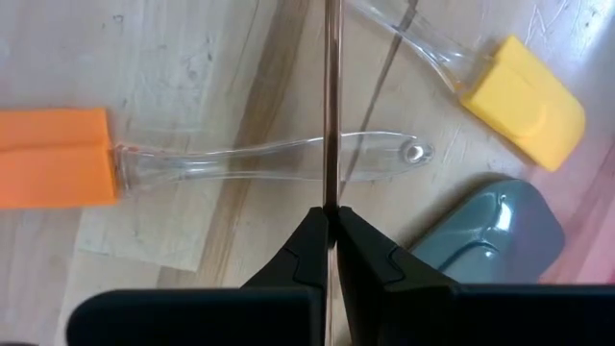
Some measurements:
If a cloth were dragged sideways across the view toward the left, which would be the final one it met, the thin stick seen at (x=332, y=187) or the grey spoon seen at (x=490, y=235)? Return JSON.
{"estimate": "the thin stick"}
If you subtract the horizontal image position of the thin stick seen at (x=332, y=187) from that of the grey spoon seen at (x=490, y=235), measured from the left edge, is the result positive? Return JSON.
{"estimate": "yes"}
